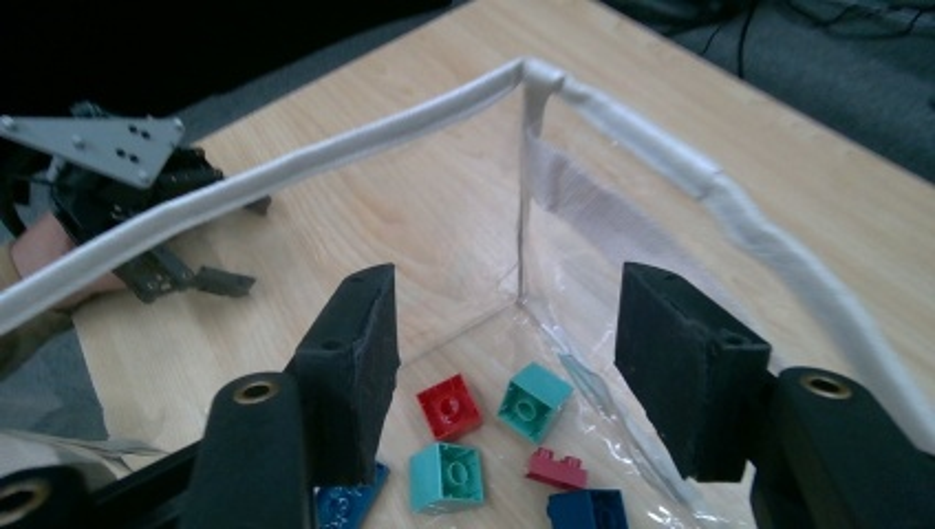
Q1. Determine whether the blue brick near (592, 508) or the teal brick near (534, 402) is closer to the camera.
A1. the blue brick

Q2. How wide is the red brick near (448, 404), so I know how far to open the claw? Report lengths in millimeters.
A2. 30 mm

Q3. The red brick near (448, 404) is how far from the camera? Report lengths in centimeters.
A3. 30 cm

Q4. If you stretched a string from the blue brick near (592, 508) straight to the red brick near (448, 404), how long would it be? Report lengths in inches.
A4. 4 in

